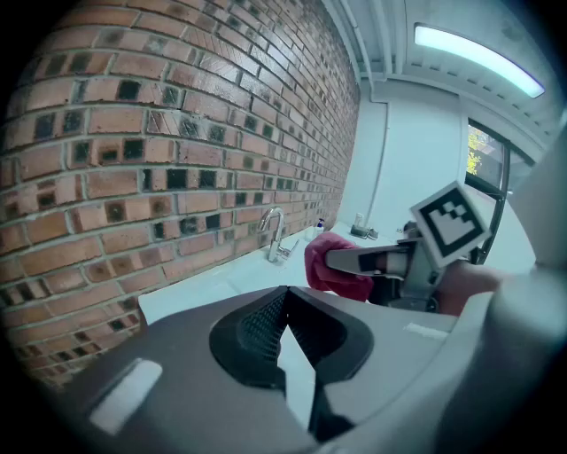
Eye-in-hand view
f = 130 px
(1) ok so the chrome faucet at (275,232) and the pink cloth at (319,254), which one is further away from the camera in this shot
Solution: the chrome faucet
(2) how far apart the pink cloth at (319,254) and the chrome faucet at (275,232)
Report lengths in mm.
Solution: approx. 362 millimetres
(3) Pixel (379,216) — depth (mm)?
Solution: approx. 1402 millimetres
(4) Checking: how far is pixel (168,181) from my camera right now (mm)?
Solution: approx. 231 millimetres
(5) Estimate how far from the lens pixel (325,192) is. Report lengths in mm.
Solution: approx. 1051 millimetres
(6) Compute the depth of pixel (393,142) in camera coordinates. Report lengths in mm.
Solution: approx. 1124 millimetres
(7) Distance of pixel (362,263) from the lens (mm)?
Solution: approx. 140 millimetres
(8) what is distance of pixel (292,244) to the camera
Report lengths in mm.
Solution: approx. 743 millimetres
